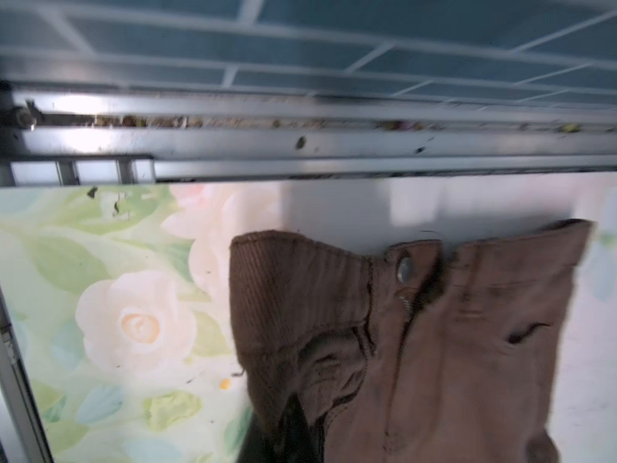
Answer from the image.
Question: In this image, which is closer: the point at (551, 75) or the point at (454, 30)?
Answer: The point at (454, 30), it seems.

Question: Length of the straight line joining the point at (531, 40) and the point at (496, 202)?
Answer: Best guess: 4.7 inches.

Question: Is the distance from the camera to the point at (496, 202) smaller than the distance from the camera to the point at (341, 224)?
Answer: No.

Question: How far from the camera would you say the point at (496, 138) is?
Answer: 10.5 inches.

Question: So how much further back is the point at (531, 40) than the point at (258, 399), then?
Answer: Roughly 2.1 inches farther from the camera.

